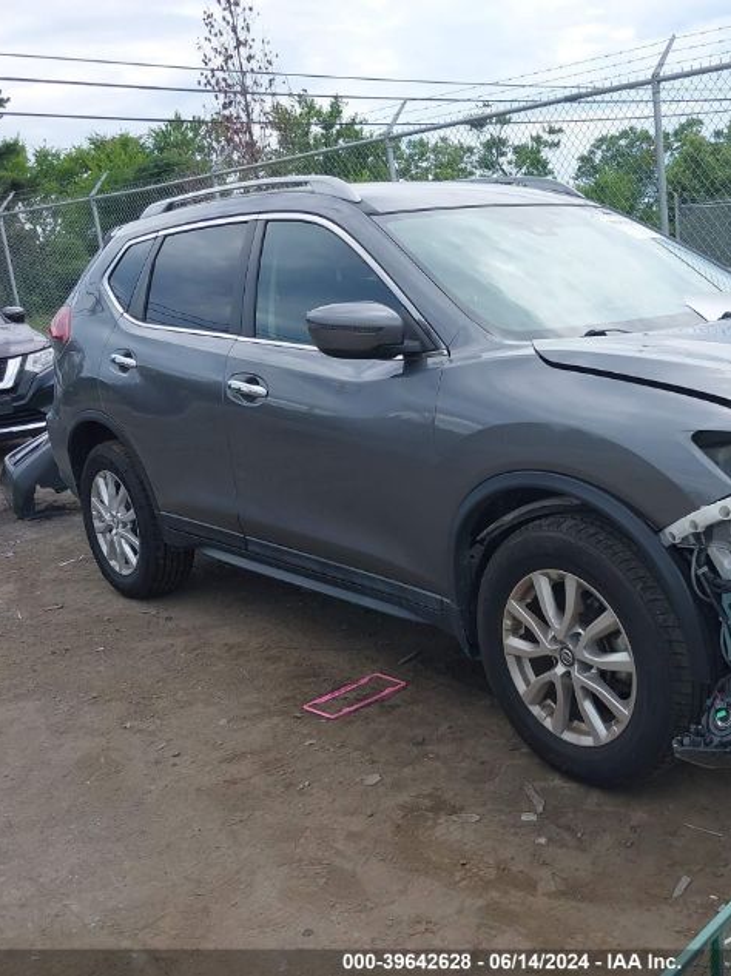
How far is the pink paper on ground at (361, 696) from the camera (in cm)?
424.2
